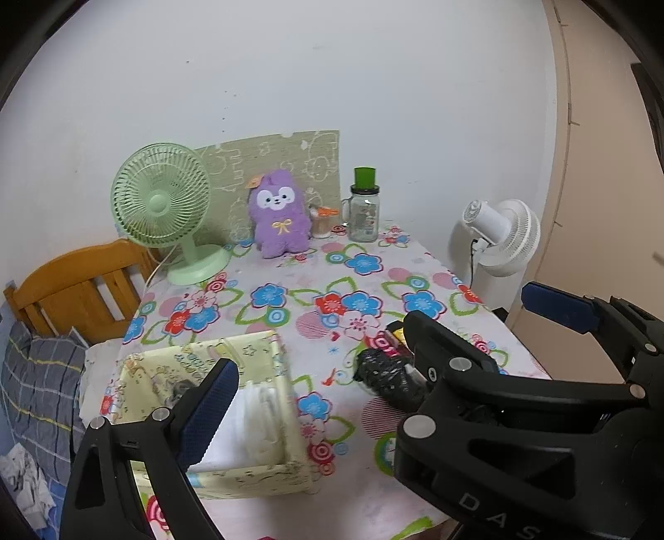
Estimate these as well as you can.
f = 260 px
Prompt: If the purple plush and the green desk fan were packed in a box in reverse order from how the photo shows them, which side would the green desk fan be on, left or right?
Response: right

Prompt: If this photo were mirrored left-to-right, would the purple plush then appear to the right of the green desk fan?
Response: no

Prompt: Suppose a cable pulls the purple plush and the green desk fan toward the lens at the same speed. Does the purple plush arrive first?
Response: no

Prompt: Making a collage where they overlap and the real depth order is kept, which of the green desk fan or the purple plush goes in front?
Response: the green desk fan

